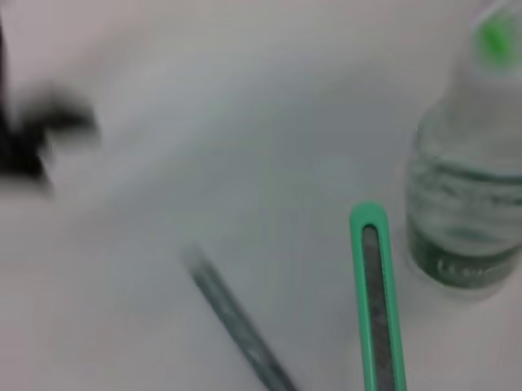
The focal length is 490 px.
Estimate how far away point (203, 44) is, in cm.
43.4
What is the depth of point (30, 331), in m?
0.367
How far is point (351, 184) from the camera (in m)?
0.342
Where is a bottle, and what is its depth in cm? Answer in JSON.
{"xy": [469, 204], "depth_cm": 19.2}
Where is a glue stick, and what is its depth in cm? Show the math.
Pixel: (237, 327)
Endpoints: (227, 331), (247, 317)
Size in the image = √((247 - 227)² + (331 - 317)²) = 24 px
Physical size ≈ 1.6 cm
Distance = focal length · physical size / size in the image = 490 · 1.6 / 24 = 32.7 cm
